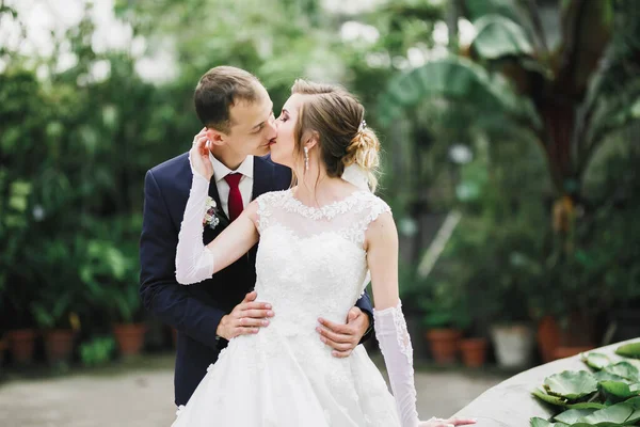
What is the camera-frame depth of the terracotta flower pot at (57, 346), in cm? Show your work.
Opposite edges: (54, 329), (54, 364)
Actual size parallel to the image plane ≈ 34.8 cm
Size in pixels = 364 - 329 = 35 px
Focal length ≈ 860 px
Distance = focal length * actual size / size in pixels = 860 * 34.8 / 35 = 855.1 cm
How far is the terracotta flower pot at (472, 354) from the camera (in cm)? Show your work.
Opposite edges: (473, 337), (473, 368)
Actual size parallel to the image plane ≈ 29.4 cm
Size in pixels = 368 - 337 = 31 px
Distance = focal length * actual size / size in pixels = 860 * 29.4 / 31 = 815.6 cm
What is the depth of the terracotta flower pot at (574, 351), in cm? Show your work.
Opposite edges: (553, 355), (592, 347)
Actual size parallel to the image plane ≈ 34.7 cm
Size in pixels = sqrt((592 - 553)^2 + (355 - 347)^2) = 40 px
Distance = focal length * actual size / size in pixels = 860 * 34.7 / 40 = 746.1 cm
